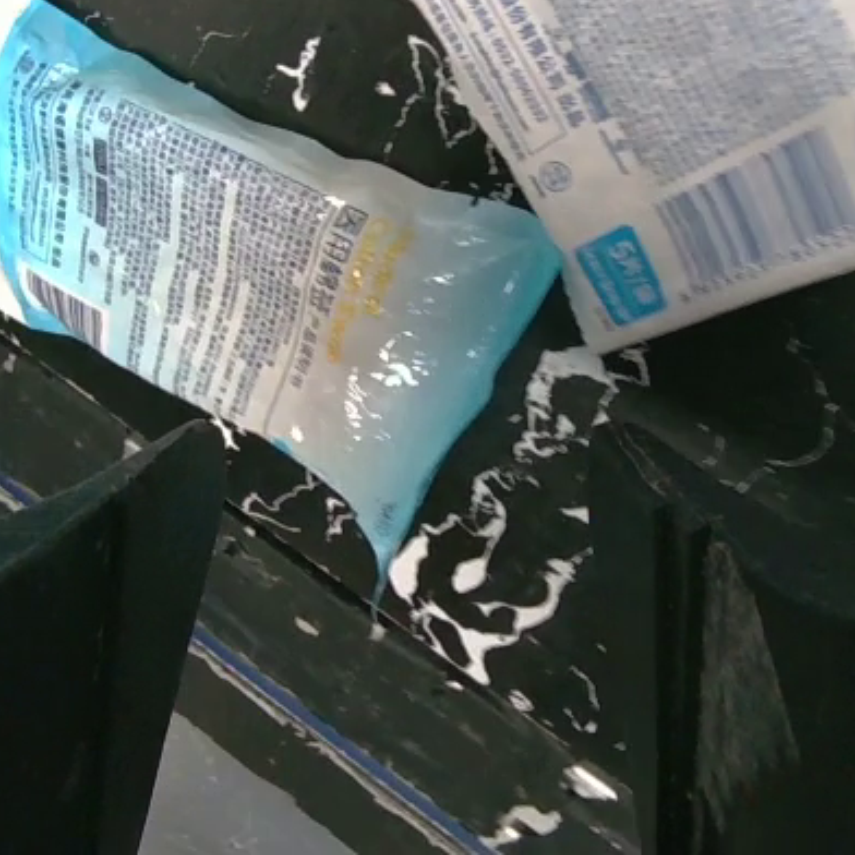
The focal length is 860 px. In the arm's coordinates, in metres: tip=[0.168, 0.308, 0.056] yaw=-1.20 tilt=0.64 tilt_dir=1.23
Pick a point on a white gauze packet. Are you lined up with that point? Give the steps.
White gauze packet: pixel (771, 49)
Where the gripper would land if lowered straight down: (469, 373)
Gap right in the picture ≈ 0.046 m
Gap up in the picture ≈ 0.067 m
Picture right, in the arm's axes = (cos(yaw), sin(yaw)) = (cos(-1.20), sin(-1.20)) = (0.362, -0.932)
Picture up, in the arm's axes = (-sin(yaw), cos(yaw)) = (0.932, 0.362)
Move = gap right * picture right + gap up * picture up = 0.046 * (0.362, -0.932) + 0.067 * (0.932, 0.362) = (0.079, -0.019) m
New position = tip + move = (0.168, 0.308) + (0.079, -0.019) = (0.247, 0.289) m
Length of the move = sqrt(0.079^2 + (-0.019)^2) = 0.081 m
Lined up (within 0.02 m)? 0.081 >= 0.02, so no
